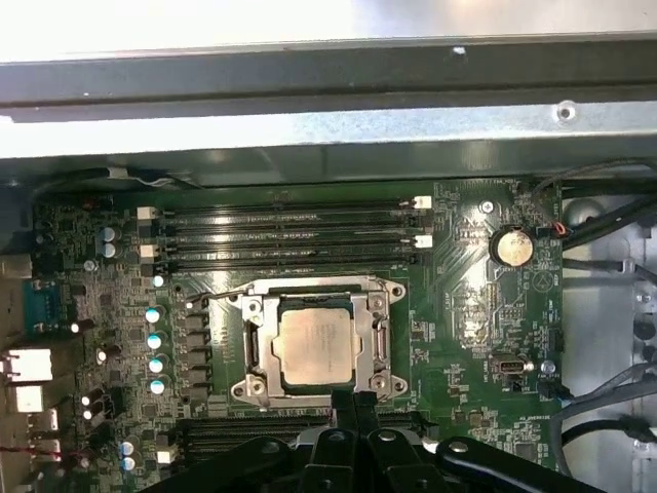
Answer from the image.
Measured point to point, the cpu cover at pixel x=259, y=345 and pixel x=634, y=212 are 232 millimetres apart.
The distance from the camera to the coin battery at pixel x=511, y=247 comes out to 227 millimetres.
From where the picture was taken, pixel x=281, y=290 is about 232 millimetres away.
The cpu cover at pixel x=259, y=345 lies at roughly 229 millimetres from the camera.
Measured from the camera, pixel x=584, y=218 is 245 millimetres away.
